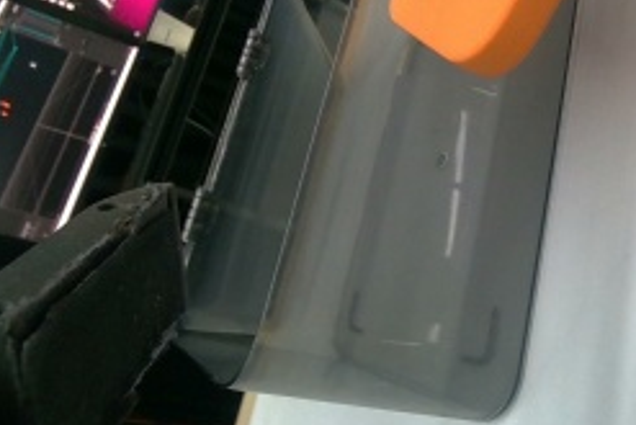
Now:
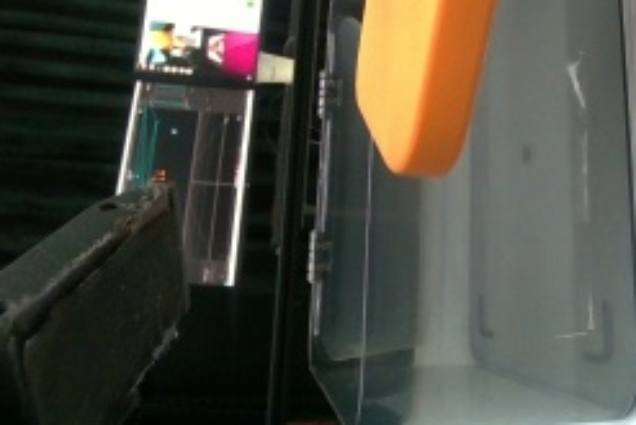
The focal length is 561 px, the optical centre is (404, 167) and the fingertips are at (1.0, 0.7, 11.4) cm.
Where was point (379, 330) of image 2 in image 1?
[243, 306]
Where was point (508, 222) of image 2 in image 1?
[404, 225]
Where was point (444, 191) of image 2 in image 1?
[336, 191]
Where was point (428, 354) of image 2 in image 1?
[286, 338]
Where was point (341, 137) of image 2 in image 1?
[253, 104]
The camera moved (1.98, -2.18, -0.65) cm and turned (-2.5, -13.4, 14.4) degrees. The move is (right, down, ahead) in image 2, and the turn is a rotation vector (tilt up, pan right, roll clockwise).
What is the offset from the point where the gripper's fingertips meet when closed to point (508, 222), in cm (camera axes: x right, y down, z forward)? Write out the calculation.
Match in image 1: (404, 225)
Lens distortion: small
Corrected for the turn = (404, 225) rotated by (2.5, 13.4, -14.4) degrees = (548, 183)
Disparity in x = 548 - 508 = 40 px
Pixels from centre = 548 - 404 = 144 px
Depth = (focal length * move right - pixels from centre * move ahead) / disparity = (561 * 1.98 - 144 * (-0.65)) / 40 = (1110.78 - (-93.6)) / 40 = 1204.38 / 40 = 30.1 cm
Right of the camera = (x - centre x) * depth / focal length = (508 - 404) * 30.1 / 561 = 5.6 cm
Down from the camera = (y - centre y) * depth / focal length = (222 - 167) * 30.1 / 561 = 3.0 cm
Offset = (right, down, depth) - fingertips = (5.6, 3.0, 30.1) - (1.0, 0.7, 11.4) = (4.6, 2.3, 18.7) cm
Between the fingers? no
